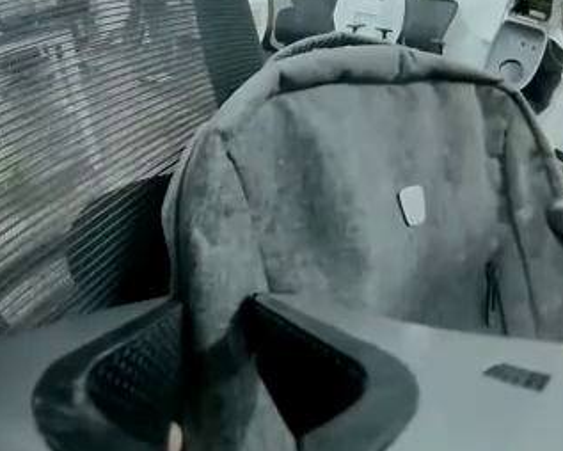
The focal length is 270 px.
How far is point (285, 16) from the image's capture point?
142.9cm

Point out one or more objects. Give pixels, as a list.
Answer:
- bag [400,181]

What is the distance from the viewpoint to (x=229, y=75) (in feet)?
0.632

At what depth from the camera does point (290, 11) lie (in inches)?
55.60

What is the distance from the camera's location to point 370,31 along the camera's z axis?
213.8 centimetres

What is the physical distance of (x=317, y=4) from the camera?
53.74 inches

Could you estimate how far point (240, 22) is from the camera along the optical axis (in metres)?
0.183

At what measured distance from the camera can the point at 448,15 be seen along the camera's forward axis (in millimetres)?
1780
